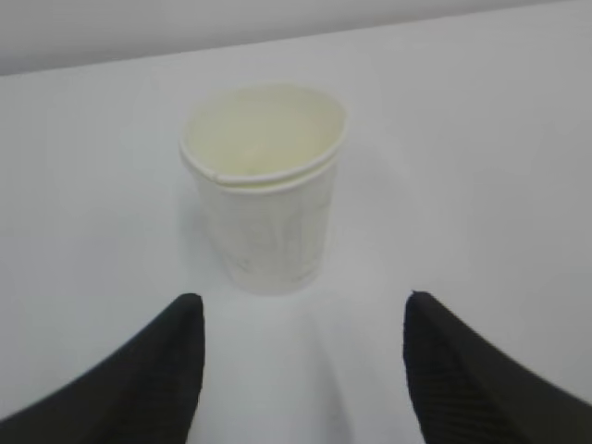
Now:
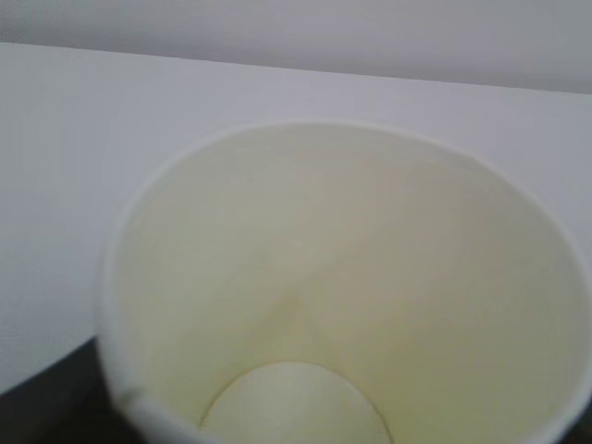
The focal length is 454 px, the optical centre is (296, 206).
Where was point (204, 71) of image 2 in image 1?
[167, 61]
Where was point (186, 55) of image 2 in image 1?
[148, 52]
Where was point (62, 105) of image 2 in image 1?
[79, 109]
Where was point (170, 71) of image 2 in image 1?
[143, 67]
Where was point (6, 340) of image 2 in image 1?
[116, 238]
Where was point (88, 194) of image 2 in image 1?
[124, 159]
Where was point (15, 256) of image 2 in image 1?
[98, 200]
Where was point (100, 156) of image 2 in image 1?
[120, 136]
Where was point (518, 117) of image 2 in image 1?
[401, 44]
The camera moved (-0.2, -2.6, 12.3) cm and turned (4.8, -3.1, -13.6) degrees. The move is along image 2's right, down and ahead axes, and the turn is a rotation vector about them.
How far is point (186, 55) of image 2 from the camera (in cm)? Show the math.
Match in image 1: (148, 52)
Lens distortion: small
Corrected for the turn = (148, 52) rotated by (-4.8, 3.1, 13.6) degrees = (212, 69)
Disparity in x = 212 − 186 = 26 px
Pixels from centre = 212 − 296 = -84 px
Depth = (focal length × move right − pixels from centre × move ahead) / disparity = (454 × (-0.2) − (-84) × 12.3) / 26 = (-90.8 − (-1033.2)) / 26 = 942.4 / 26 = 36.2 cm
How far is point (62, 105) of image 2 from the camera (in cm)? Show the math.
Match in image 1: (79, 109)
Lens distortion: small
Corrected for the turn = (79, 109) rotated by (-4.8, 3.1, 13.6) degrees = (135, 106)
Disparity in x = 135 − 62 = 73 px
Pixels from centre = 135 − 296 = -161 px
Depth = (focal length × move right − pixels from centre × move ahead) / disparity = (454 × (-0.2) − (-161) × 12.3) / 73 = (-90.8 − (-1980.3)) / 73 = 1889.5 / 73 = 25.9 cm
